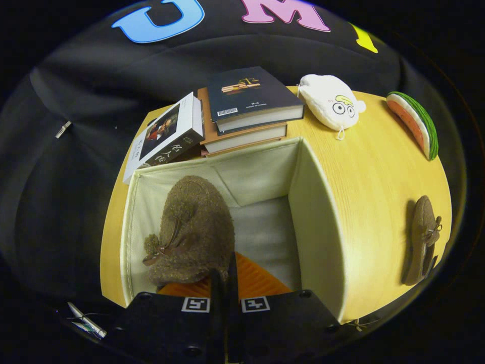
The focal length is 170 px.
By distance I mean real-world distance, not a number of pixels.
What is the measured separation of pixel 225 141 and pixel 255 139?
59 mm

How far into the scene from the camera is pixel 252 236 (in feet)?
0.883

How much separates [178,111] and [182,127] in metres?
0.092

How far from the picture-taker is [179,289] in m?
0.077

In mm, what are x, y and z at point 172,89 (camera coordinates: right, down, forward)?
(-271, -431, 527)

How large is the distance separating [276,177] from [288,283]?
198 millimetres

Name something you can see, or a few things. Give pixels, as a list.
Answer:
- fuzzy brown shoe (191,232)
- open storage box (318,212)
- yellow wooden table (378,172)

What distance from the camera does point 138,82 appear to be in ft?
1.460

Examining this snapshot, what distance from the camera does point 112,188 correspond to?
2.204ft

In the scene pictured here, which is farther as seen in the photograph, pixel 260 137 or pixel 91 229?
pixel 91 229

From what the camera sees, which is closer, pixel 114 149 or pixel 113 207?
pixel 113 207

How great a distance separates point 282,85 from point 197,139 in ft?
0.757

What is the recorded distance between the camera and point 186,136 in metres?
0.282

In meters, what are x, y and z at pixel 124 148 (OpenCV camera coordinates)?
(-0.618, -0.218, 0.701)

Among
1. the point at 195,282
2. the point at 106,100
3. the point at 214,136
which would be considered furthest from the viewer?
the point at 106,100

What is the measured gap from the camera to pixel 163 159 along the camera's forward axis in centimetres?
32.0

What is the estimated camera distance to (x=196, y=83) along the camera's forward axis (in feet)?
1.734

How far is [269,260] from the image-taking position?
244mm
